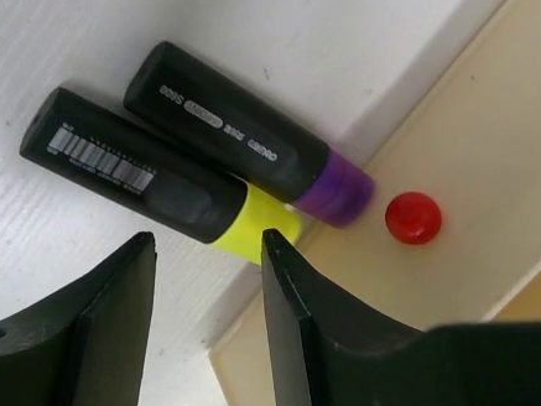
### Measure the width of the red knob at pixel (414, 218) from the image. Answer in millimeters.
19 millimeters

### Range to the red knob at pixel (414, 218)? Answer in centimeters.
17.1 centimeters

